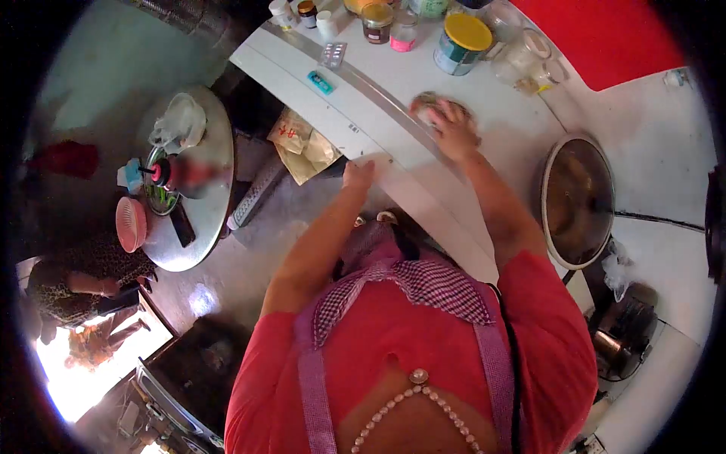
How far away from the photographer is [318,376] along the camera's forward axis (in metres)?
0.170

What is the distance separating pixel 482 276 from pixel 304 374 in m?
0.459

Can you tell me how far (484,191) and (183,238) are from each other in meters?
0.920

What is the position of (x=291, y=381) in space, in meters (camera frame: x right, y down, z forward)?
(-0.069, 0.146, 0.169)

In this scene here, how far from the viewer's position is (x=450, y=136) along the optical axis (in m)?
0.448

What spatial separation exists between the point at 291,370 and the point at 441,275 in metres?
0.182

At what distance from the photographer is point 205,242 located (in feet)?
2.180

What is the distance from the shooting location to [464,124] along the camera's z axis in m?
0.438

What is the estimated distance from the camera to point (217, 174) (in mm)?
624

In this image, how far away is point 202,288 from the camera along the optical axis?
4.115ft

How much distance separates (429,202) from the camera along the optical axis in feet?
1.665

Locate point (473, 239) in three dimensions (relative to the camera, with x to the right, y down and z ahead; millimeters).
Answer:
(247, 38, 497)

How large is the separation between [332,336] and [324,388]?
5.4 centimetres

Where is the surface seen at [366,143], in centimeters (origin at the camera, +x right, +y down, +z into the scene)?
(-0.1, -17.7, 50.3)

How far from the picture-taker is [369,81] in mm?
478

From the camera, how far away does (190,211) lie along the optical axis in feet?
2.075
